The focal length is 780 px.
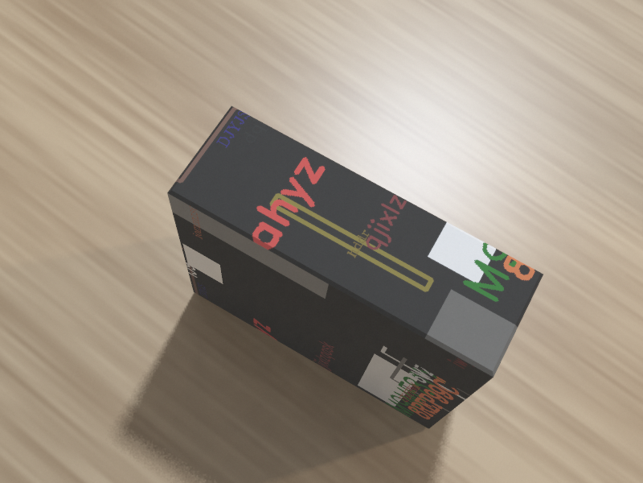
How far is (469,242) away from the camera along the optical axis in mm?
174

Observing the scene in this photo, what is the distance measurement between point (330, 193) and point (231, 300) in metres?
0.062

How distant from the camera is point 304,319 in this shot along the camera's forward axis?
0.660ft

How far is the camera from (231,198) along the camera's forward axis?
0.572 ft

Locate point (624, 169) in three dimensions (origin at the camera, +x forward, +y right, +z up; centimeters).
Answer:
(26.7, 10.4, 2.5)

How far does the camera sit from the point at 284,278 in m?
0.182

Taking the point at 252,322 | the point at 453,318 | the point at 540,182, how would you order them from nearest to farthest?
the point at 453,318 < the point at 252,322 < the point at 540,182

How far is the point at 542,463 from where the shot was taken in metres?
0.228

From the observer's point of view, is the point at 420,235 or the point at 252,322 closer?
the point at 420,235

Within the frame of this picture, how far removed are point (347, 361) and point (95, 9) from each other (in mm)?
159

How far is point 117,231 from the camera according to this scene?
0.246 metres

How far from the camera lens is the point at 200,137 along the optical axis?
10.27 inches

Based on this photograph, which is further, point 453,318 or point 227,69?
point 227,69

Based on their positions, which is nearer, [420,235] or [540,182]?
[420,235]

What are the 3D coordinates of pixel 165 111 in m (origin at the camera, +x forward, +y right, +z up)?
(0.264, -0.053, 0.044)

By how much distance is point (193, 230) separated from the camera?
0.616 ft

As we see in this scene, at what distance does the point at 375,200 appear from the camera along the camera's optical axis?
17.7 cm

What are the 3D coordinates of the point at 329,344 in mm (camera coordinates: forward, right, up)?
(209, 2, -28)

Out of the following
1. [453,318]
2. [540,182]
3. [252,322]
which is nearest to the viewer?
[453,318]

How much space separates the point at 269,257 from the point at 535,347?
0.107 m

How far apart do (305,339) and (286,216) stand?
5.5 cm

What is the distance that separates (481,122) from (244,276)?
0.382 feet

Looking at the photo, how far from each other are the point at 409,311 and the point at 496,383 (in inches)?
3.21
